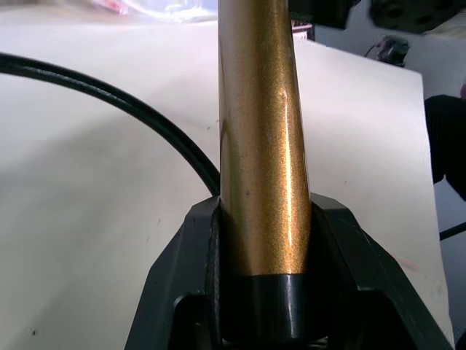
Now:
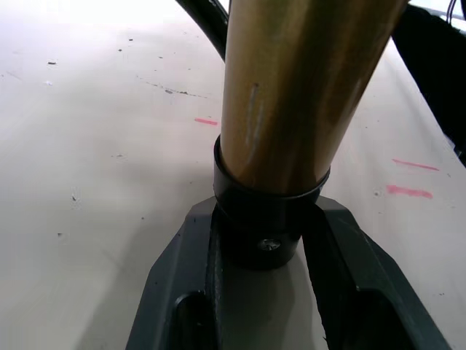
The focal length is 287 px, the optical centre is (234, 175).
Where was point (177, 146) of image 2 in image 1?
hidden
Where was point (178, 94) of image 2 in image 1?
hidden
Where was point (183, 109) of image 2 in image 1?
hidden
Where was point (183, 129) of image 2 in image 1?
hidden
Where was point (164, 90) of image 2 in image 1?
hidden
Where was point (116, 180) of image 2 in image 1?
hidden
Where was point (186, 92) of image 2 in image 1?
hidden
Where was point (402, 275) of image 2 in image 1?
on the gripper
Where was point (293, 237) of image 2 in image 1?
on the gripper
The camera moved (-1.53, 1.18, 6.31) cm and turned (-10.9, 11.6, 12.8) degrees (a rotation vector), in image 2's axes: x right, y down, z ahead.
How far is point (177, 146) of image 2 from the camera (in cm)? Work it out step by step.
Same point in image 1: hidden, so can't triangulate
Depth by eye ≈ 13.2 cm
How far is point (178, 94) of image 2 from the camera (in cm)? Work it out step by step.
Same point in image 1: hidden, so can't triangulate
Depth by eye ≈ 16.5 cm
